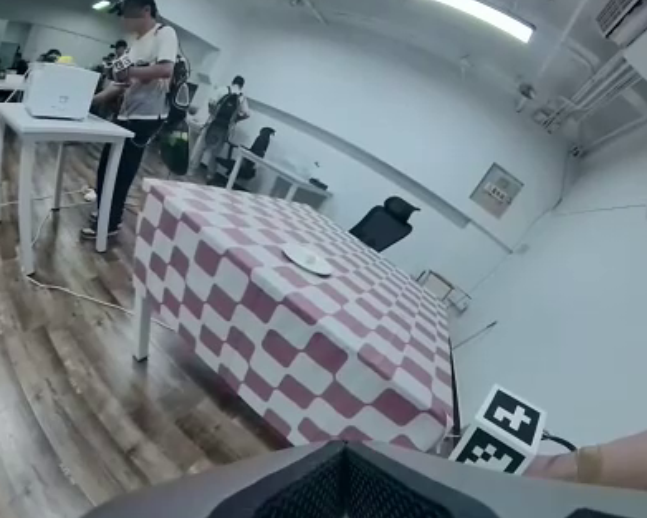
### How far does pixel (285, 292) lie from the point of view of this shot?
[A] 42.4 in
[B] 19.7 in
[B] 19.7 in

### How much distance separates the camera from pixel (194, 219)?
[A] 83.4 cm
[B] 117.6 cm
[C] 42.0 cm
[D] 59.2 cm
[D] 59.2 cm

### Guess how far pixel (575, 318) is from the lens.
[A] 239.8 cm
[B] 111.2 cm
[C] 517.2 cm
[B] 111.2 cm

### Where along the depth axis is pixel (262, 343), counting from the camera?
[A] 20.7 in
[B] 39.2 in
[A] 20.7 in

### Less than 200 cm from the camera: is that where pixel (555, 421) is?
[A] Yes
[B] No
[A] Yes

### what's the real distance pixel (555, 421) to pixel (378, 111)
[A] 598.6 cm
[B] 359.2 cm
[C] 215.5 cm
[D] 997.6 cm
[B] 359.2 cm

